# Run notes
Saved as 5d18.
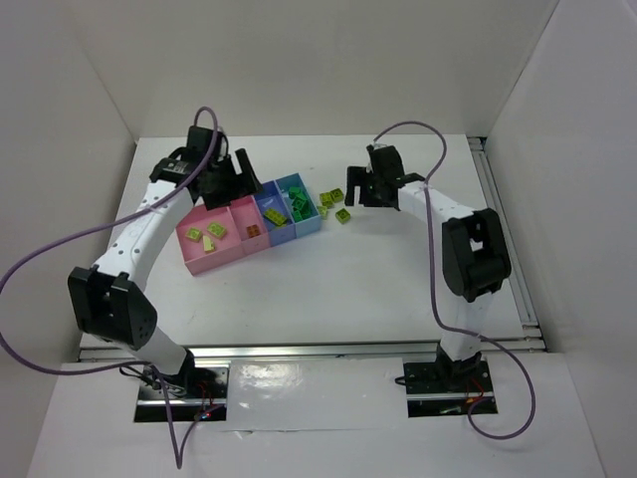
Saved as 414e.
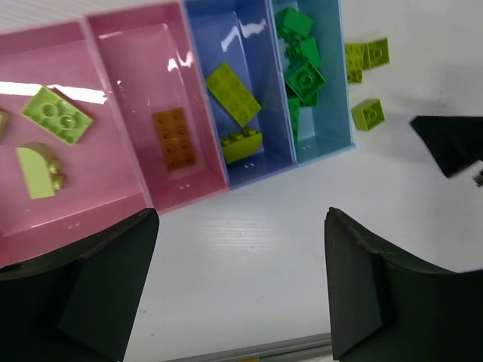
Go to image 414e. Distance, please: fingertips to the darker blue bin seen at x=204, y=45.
0.228 m
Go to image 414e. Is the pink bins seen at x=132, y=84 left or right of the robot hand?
left
